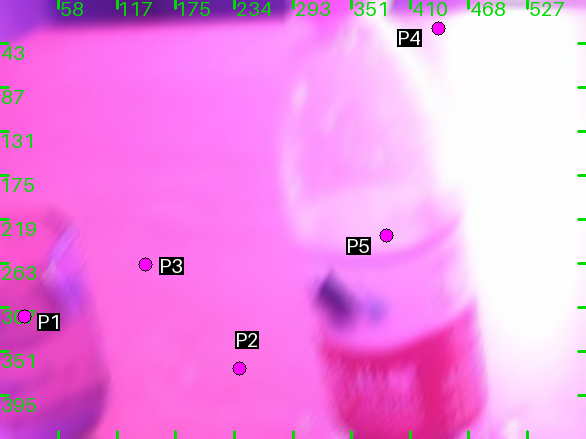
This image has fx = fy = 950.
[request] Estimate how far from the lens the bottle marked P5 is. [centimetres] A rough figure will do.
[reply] 34 cm.
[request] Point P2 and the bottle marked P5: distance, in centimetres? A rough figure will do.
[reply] 20 cm.
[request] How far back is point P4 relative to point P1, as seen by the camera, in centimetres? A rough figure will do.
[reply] 51 cm.
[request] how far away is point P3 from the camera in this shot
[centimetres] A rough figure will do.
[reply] 63 cm.
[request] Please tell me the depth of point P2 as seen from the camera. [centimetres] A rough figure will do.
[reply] 51 cm.
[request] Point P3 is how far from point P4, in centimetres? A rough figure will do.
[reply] 45 cm.
